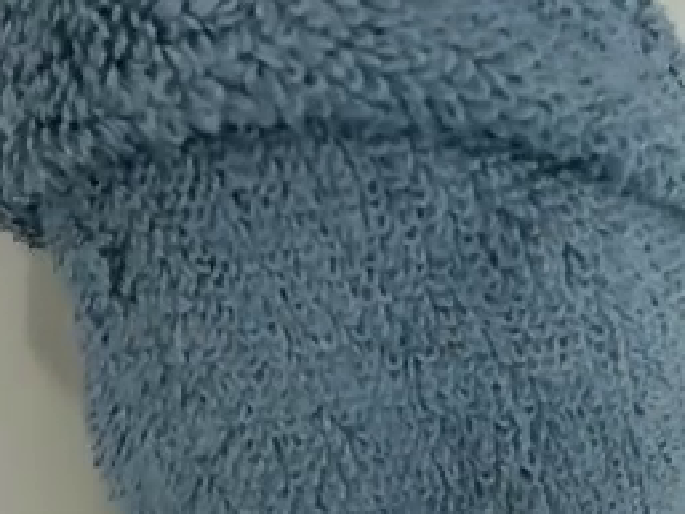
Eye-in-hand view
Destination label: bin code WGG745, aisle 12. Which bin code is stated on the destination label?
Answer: The stated bin code is WGG745.
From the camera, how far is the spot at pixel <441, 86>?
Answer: From the viewpoint of this photo, the spot at pixel <441, 86> is 7.8 centimetres away.
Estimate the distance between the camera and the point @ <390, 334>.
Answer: Looking through the camera, the point @ <390, 334> is about 8.3 centimetres away.
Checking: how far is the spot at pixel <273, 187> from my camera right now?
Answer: Along the camera's viewing axis, the spot at pixel <273, 187> is 8.1 centimetres out.
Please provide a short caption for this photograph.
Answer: Close-up of fluffy blue fabric
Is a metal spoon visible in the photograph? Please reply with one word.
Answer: No
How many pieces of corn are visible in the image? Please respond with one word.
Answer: Zero
